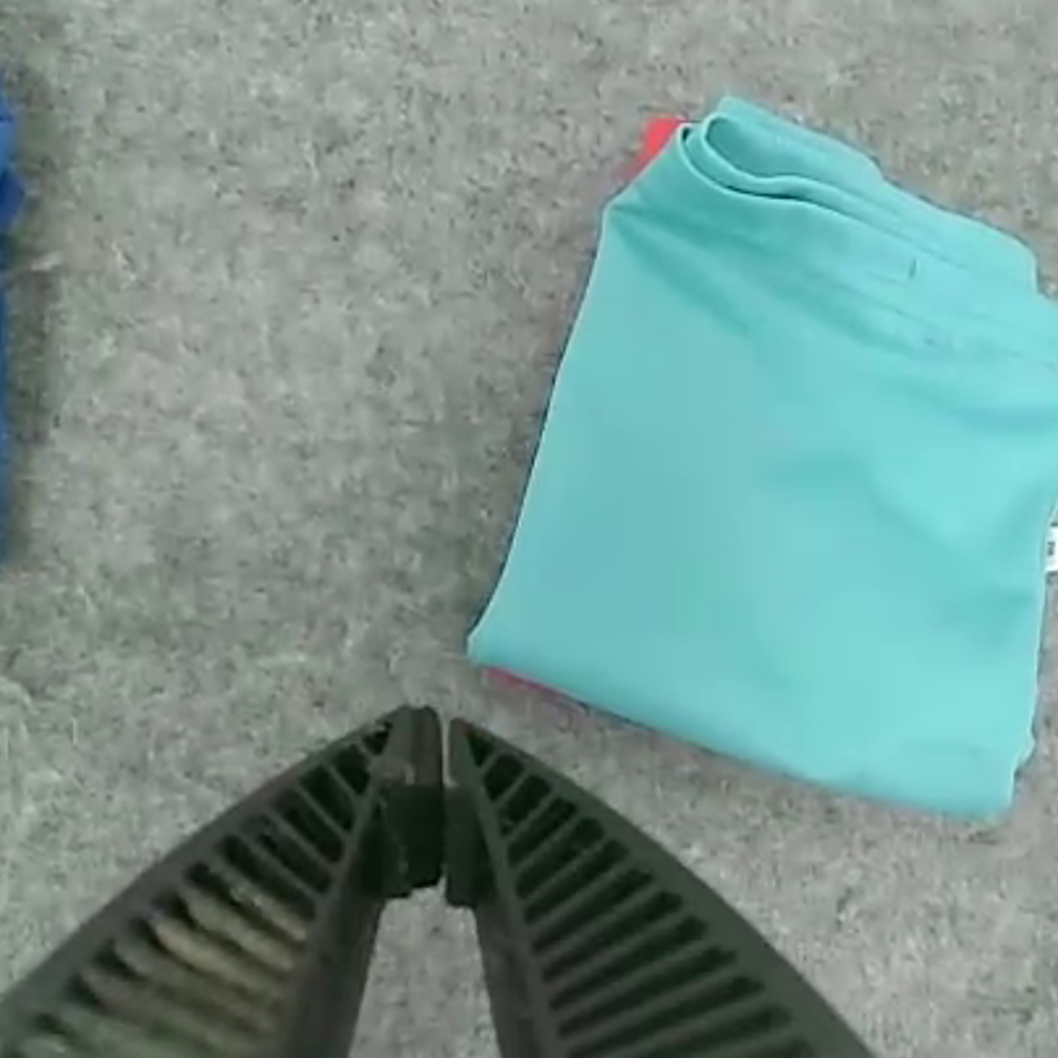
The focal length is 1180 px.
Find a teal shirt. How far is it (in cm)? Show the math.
Position in the image: (820, 401)
Edge pixels: (732, 753), (908, 194)
Size in the image = √((908 - 732)² + (753 - 194)²) = 586 px
Real size ≈ 15.5 cm
Distance from the camera = focal length × real size / size in the image = 1180 × 15.5 / 586 = 31.2 cm
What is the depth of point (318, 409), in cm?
31.3
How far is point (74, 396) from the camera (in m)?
0.30
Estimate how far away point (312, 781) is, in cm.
12.2
